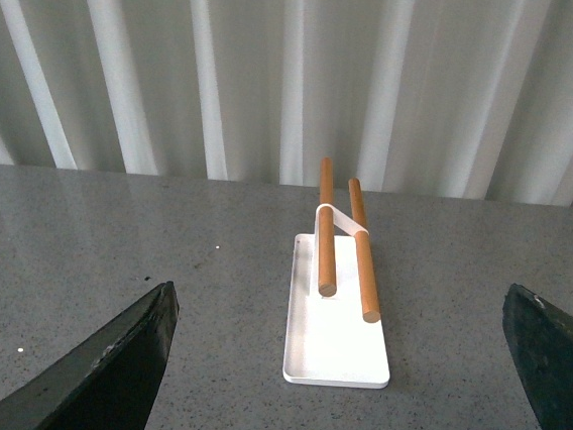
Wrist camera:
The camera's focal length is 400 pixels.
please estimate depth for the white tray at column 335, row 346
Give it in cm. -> The camera is 42.3 cm from the white tray at column 335, row 346.
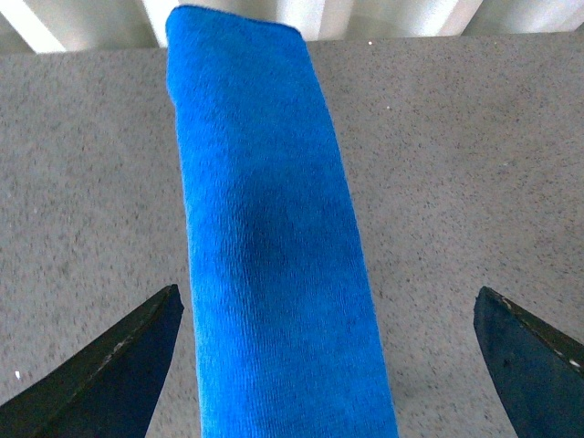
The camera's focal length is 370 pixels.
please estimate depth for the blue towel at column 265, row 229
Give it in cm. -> The camera is 19.7 cm from the blue towel at column 265, row 229.
